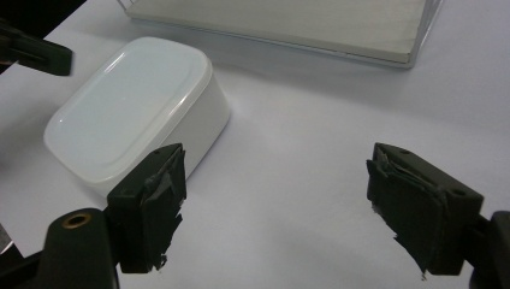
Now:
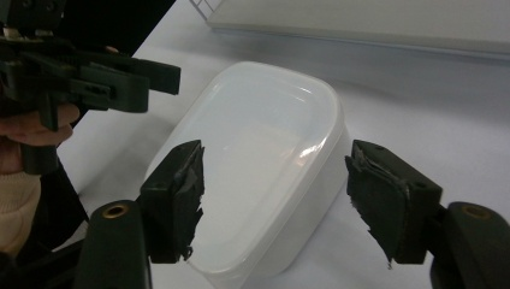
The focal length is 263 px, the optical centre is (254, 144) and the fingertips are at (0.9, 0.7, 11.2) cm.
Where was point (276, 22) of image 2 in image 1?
[185, 17]
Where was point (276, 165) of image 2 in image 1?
[160, 104]
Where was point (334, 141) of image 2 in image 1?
[203, 87]
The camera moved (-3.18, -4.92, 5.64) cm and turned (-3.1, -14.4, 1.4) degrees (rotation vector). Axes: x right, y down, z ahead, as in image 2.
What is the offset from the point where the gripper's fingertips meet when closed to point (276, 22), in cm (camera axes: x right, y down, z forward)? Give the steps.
In image 1: (185, 17)
Lens distortion: small
Corrected for the turn = (185, 17) rotated by (3.1, 14.4, -1.4) degrees = (248, 5)
Shift in x = 248 - 276 = -28 px
Pixels from centre = 248 - 254 = -6 px
Depth = (focal length * move right - pixels from centre * move ahead) / shift = (263 * (-3.18) - (-6) * 5.64) / (-28) = (-836.34 - (-33.84)) / (-28) = -802.5 / (-28) = 28.7 cm
Right of the camera = (x - centre x) * depth / focal length = (276 - 254) * 28.7 / 263 = 2.4 cm
Down from the camera = (y - centre y) * depth / focal length = (22 - 144) * 28.7 / 263 = -13.3 cm
From the fingertips = (right, down, depth) - fingertips = (2.4, -13.3, 28.7) - (0.9, 0.7, 11.2) = (1.5, -14.0, 17.5) cm
Would the fingertips close on that exact spot? no
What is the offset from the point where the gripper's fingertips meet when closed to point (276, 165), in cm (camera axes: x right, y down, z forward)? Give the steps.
In image 1: (160, 104)
Lens distortion: small
Corrected for the turn = (160, 104) rotated by (3.1, 14.4, -1.4) degrees = (228, 93)
Shift in y = 93 - 165 = -72 px
Pixels from centre = 93 - 144 = -51 px
Depth = (focal length * move down - pixels from centre * move ahead) / shift = (263 * (-4.92) - (-51) * 5.64) / (-72) = (-1293.96 - (-287.64)) / (-72) = -1006.32 / (-72) = 14.0 cm
Right of the camera = (x - centre x) * depth / focal length = (276 - 254) * 14.0 / 263 = 1.2 cm
Down from the camera = (y - centre y) * depth / focal length = (165 - 144) * 14.0 / 263 = 1.1 cm
From the fingertips = (right, down, depth) - fingertips = (1.2, 1.1, 14.0) - (0.9, 0.7, 11.2) = (0.3, 0.4, 2.8) cm
Would the fingertips close on that exact spot? no
